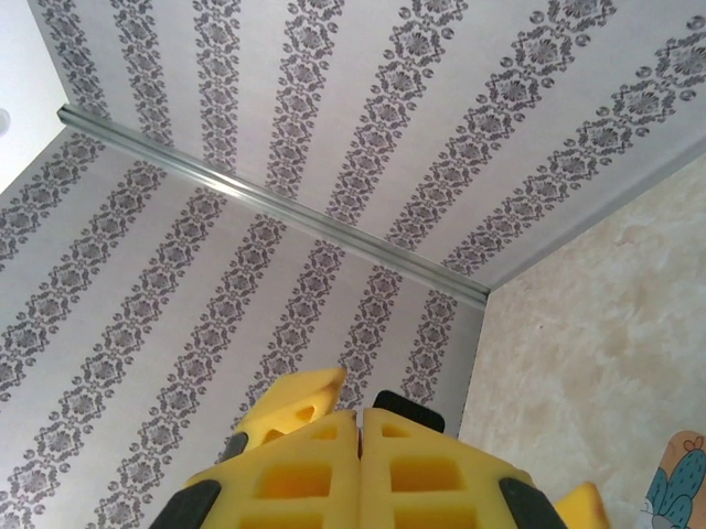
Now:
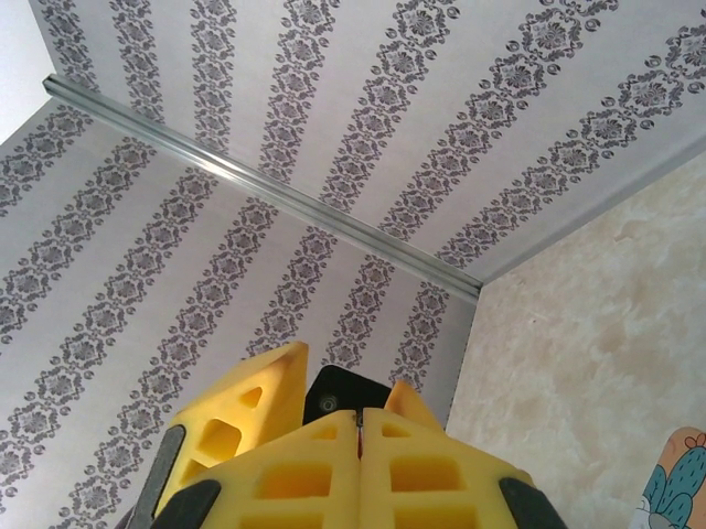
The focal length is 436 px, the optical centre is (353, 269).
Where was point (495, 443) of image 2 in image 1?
[507, 449]
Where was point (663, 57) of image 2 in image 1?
[653, 68]
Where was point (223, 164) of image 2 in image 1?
[231, 183]
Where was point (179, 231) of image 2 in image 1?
[191, 251]
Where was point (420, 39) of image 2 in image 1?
[417, 58]
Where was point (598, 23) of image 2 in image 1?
[588, 38]
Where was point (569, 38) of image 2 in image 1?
[561, 53]
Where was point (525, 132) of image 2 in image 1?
[524, 143]
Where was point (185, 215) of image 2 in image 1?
[196, 234]
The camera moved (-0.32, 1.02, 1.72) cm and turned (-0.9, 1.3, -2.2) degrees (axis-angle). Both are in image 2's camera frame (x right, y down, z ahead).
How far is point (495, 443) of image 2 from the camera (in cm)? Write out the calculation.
In image 1: (507, 449)
Lens distortion: small
Without the rotation = (507, 449) rotated by (0.9, -1.3, 2.2) degrees = (488, 445)
Disparity in x = 488 - 495 = -7 px, too small to triangulate
Depth by eye ≈ 59.2 cm
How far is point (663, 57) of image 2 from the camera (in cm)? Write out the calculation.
In image 1: (653, 68)
Lens distortion: small
Without the rotation = (653, 68) rotated by (0.9, -1.3, 2.2) degrees = (648, 74)
Disparity in y = 74 - 57 = 17 px
Pixels from centre = 74 - 269 = -195 px
Depth = (focal length × move down - pixels from centre × move ahead) / disparity = (436 × 1.02 - (-195) × 1.72) / 17 = (444.72 - (-335.4)) / 17 = 780.12 / 17 = 45.9 cm
